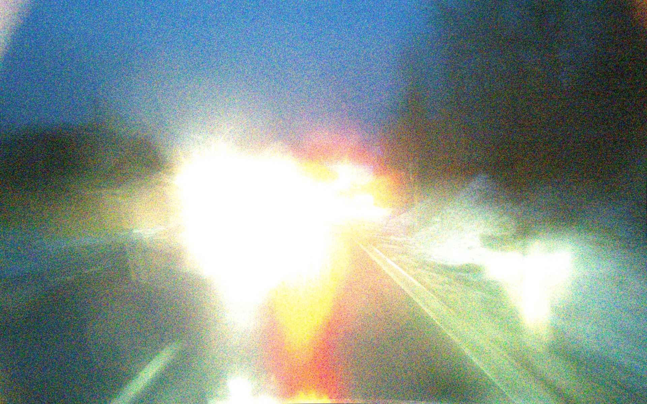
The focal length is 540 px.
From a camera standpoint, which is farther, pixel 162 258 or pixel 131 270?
pixel 162 258

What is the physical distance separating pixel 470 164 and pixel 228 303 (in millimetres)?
18393

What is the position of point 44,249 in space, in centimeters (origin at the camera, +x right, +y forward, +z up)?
(-923, 1769, -158)

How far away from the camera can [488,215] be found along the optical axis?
17619 mm

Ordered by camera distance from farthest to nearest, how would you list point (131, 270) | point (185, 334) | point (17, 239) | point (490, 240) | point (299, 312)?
point (131, 270), point (17, 239), point (490, 240), point (299, 312), point (185, 334)

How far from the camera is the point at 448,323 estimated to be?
6763mm

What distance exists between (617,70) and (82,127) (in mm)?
41058

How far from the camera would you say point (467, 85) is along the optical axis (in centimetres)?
2257

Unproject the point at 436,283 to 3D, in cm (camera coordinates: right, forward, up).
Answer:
(182, 919, -137)

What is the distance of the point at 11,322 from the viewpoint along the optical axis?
6707 millimetres

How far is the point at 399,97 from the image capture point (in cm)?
5900

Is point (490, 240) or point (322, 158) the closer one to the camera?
point (490, 240)

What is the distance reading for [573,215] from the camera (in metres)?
11.8

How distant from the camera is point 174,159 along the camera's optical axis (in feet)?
149

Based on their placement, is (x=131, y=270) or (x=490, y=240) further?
(x=131, y=270)

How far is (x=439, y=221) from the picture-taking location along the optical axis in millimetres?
21085

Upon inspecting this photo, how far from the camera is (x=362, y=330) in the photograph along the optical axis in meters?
6.44

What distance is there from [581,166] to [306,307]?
9.47m

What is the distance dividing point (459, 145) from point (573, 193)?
401 inches

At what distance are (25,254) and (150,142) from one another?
28690 mm

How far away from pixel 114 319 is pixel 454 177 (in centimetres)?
1962

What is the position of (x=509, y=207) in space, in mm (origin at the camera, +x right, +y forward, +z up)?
(5536, 16680, -245)

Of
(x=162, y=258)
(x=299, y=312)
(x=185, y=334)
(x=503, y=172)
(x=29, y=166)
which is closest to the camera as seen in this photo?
(x=185, y=334)
